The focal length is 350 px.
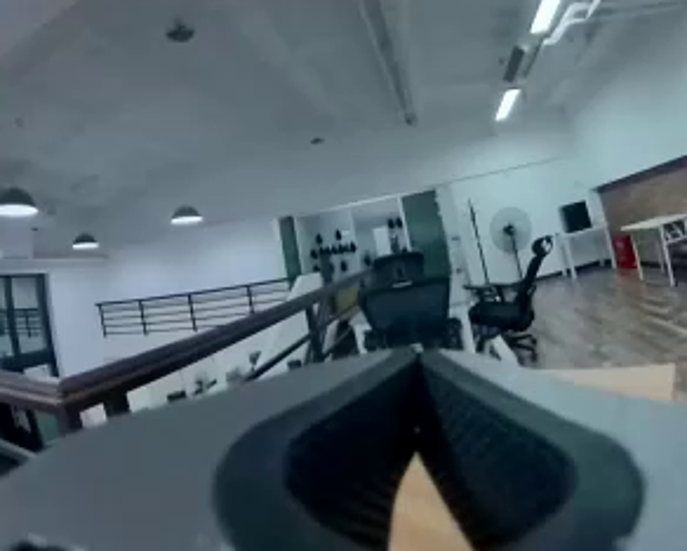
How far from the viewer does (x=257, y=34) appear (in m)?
2.964

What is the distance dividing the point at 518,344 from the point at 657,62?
340.8 cm

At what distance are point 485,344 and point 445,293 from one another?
0.941 metres

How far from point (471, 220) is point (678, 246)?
283.4 centimetres

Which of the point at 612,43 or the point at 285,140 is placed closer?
the point at 612,43

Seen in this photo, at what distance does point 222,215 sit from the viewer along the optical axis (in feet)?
18.672

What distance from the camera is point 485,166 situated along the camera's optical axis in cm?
495.2

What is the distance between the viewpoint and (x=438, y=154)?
16.705 ft

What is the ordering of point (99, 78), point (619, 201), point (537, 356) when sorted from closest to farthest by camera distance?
point (537, 356)
point (99, 78)
point (619, 201)

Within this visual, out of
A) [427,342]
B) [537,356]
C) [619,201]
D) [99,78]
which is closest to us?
[427,342]

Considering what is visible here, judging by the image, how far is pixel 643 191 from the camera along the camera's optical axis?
3.669 m

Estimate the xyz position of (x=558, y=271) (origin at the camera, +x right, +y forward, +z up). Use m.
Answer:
(3.385, 5.073, -0.092)

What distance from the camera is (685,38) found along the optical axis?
1.848 meters

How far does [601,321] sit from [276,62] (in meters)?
4.384

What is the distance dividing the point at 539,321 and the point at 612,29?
3551mm

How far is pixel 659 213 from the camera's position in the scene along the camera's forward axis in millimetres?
3439

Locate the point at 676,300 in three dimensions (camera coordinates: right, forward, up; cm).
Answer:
(318.4, 263.4, -46.5)

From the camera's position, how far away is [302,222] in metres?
5.465

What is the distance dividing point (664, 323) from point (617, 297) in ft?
3.727

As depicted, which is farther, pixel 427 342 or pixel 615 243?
pixel 615 243

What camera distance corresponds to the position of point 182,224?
5.830 metres

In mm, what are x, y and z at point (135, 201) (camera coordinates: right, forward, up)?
(-3698, 5962, 1119)

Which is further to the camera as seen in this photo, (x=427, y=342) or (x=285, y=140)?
(x=285, y=140)
